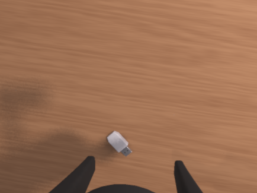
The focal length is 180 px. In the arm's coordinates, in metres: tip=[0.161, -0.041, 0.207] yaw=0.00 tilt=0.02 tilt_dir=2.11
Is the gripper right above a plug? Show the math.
Plug: at (119, 143)
Where the gripper would land: (141, 119)
Offset right in the image ~ -0.031 m
Offset up in the image ~ -0.035 m
Image right, in the arm's axes = (cos(yaw), sin(yaw)) = (cos(0.00), sin(0.00)) = (1.000, 0.000)
Image up, in the arm's axes = (-sin(yaw), cos(yaw)) = (0.000, 1.000)
Move = offset right * image right + offset up * image up = -0.031 * (1.000, 0.000) + (-0.035) * (0.000, 1.000) = (-0.031, -0.035) m
Goal = tip + move = (0.161, -0.041) + (-0.031, -0.035) = (0.130, -0.076) m
Length of the move = sqrt((-0.031)**2 + (-0.035)**2) = 0.047 m
Lined up (within 0.02 m)? 0.047 >= 0.02, so no
